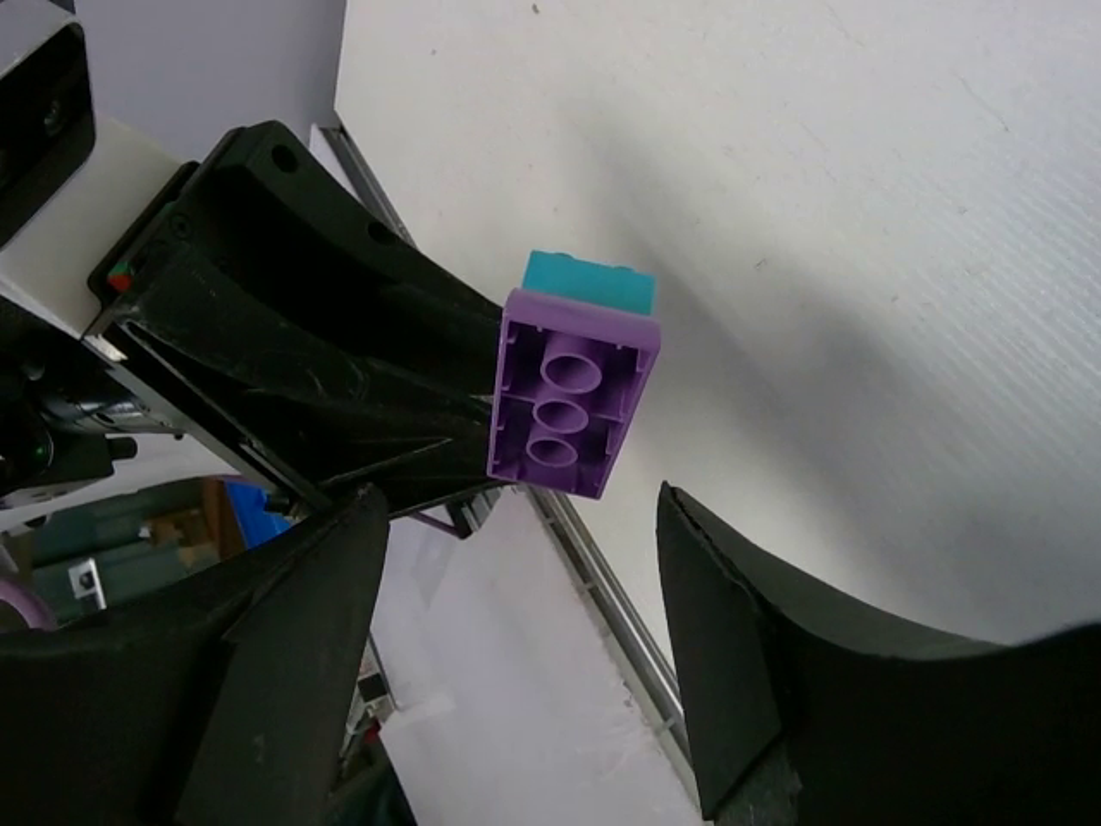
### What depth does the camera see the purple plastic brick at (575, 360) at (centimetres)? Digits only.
14.7

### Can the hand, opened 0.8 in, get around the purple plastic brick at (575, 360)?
no

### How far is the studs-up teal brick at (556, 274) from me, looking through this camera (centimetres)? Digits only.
16.0

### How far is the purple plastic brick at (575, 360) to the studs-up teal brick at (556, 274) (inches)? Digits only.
1.0

